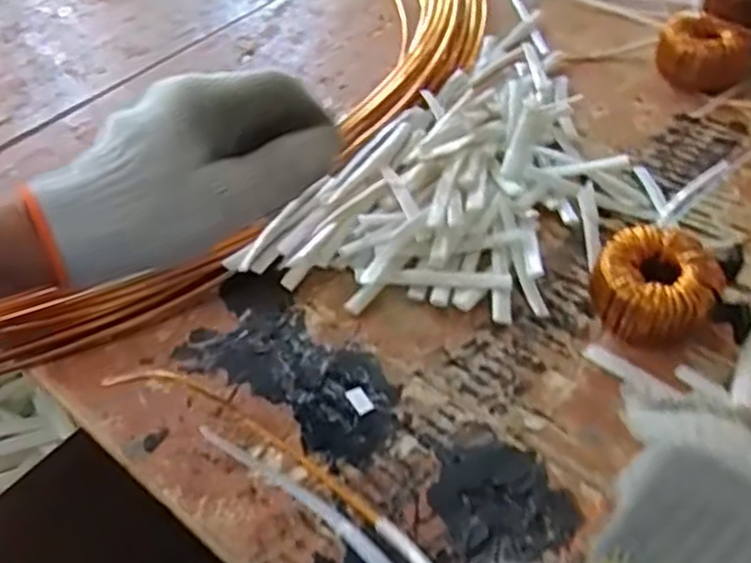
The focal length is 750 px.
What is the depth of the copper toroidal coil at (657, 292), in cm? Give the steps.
Endpoints: (588, 284), (726, 284)
True size ≈ 8.5 cm
Size in pixels = 726 − 588 = 138 px
Distance = focal length × true size / size in pixels = 750 × 8.5 / 138 = 46.2 cm
